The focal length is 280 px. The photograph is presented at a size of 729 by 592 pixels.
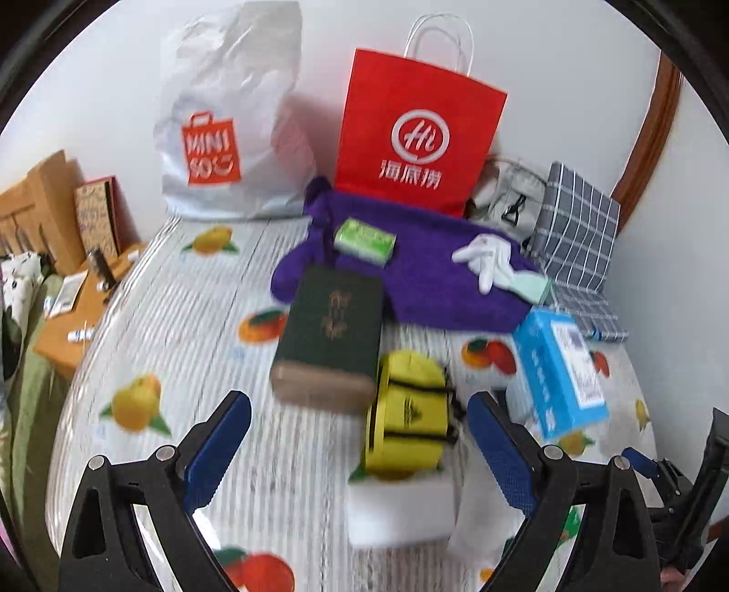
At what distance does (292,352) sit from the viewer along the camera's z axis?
0.656ft

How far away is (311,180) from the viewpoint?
1.305 feet

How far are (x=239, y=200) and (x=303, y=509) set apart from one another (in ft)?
1.22

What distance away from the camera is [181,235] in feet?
1.12

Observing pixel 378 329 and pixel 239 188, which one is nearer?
pixel 378 329

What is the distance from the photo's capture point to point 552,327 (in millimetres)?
281

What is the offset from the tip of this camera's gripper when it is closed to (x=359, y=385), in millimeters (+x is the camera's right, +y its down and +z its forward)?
(0, 14, 65)

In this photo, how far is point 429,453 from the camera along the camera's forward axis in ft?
0.68

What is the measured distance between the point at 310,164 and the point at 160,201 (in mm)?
416

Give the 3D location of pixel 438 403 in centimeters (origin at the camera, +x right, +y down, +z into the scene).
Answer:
(7.2, 7.9, 24.0)

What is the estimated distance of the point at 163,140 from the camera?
0.26m

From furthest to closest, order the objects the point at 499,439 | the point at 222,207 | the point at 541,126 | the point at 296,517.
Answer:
the point at 541,126
the point at 222,207
the point at 296,517
the point at 499,439

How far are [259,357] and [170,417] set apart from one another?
10.7cm

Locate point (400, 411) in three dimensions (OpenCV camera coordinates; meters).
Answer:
(0.035, 0.081, 0.229)

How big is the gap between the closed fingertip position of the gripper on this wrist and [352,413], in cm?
11.1

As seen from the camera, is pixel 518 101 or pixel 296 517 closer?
pixel 296 517

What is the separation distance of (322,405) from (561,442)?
286mm

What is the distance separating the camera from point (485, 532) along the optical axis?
181mm

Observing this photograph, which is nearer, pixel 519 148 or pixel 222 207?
pixel 222 207

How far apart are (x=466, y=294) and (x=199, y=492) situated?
0.36 meters

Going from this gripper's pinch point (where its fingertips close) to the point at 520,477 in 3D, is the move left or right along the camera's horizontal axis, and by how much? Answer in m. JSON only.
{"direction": "right", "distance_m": 0.048}

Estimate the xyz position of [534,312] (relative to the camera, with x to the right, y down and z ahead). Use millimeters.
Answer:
(213, -5, 295)

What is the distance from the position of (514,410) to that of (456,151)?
36.6 centimetres

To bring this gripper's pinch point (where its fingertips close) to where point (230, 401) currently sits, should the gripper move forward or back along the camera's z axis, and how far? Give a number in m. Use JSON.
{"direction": "back", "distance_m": 0.036}

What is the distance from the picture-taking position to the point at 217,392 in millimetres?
226

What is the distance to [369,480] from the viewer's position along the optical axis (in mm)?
205

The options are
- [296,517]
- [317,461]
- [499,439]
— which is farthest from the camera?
[317,461]
